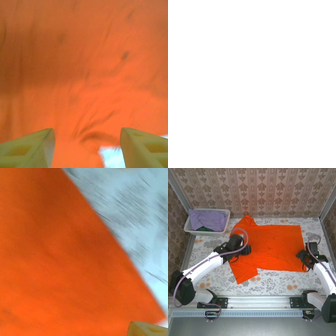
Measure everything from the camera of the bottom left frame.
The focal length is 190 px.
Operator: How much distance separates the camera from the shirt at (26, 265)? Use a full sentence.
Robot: The camera is separated from the shirt at (26, 265) by 207 mm.
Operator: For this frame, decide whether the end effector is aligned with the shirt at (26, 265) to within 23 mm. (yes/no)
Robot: No.
